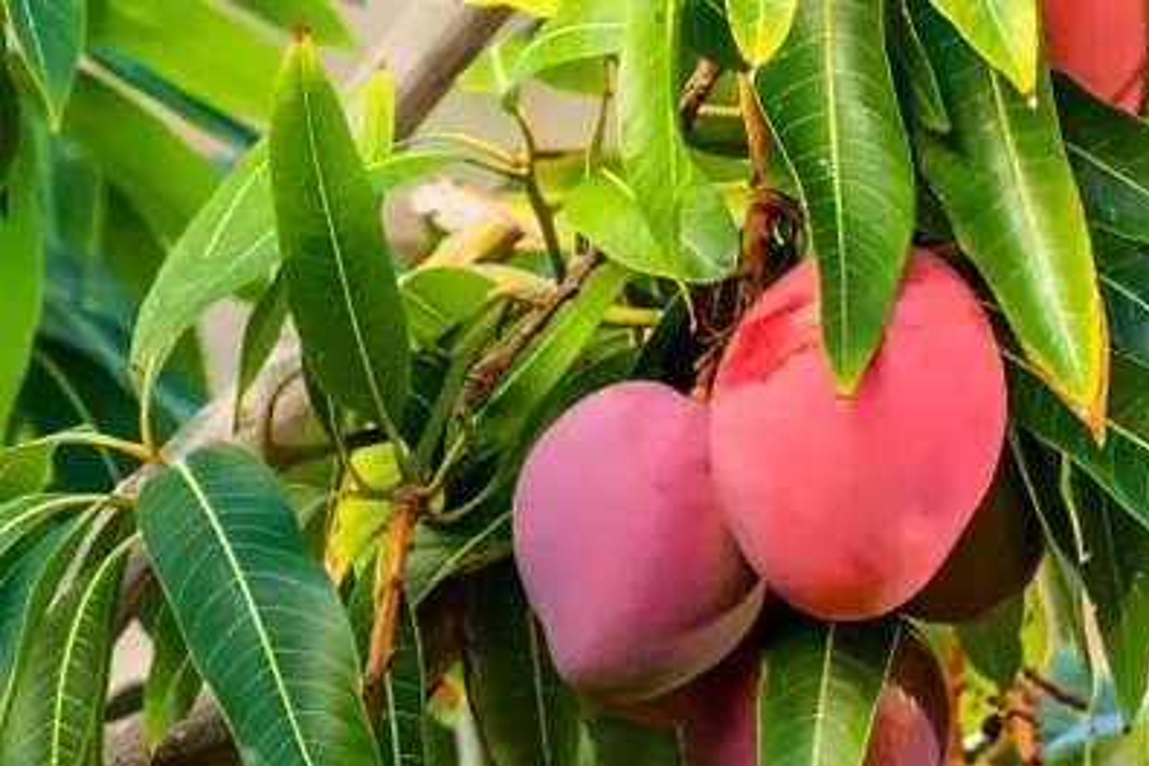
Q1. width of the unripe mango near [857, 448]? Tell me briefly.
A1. Just about 8.4 centimetres.

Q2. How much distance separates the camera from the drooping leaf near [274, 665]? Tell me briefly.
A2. 105.9 centimetres or so.

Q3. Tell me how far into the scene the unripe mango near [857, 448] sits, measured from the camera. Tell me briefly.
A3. Estimated at 101.6 centimetres.

